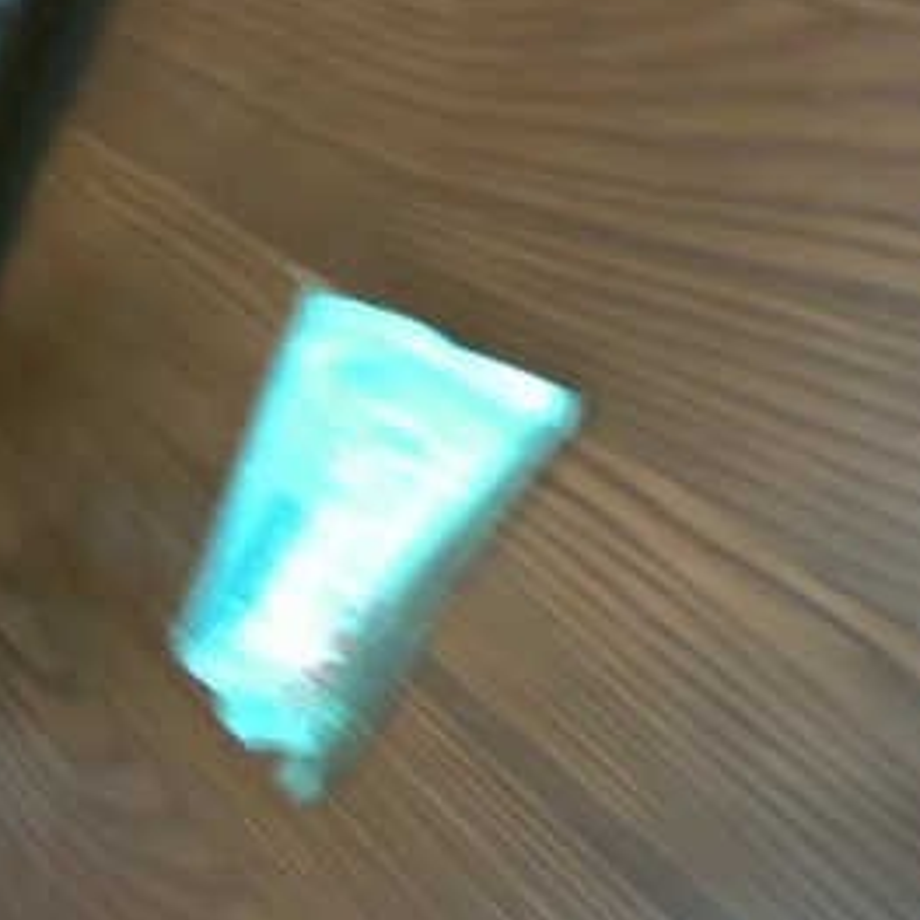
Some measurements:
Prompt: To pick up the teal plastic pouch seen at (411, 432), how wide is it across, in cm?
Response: Around 6.6 cm across.

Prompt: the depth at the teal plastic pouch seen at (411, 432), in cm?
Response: Looks like 29.3 cm.

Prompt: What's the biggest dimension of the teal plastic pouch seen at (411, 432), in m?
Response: Looks like 0.110 m.

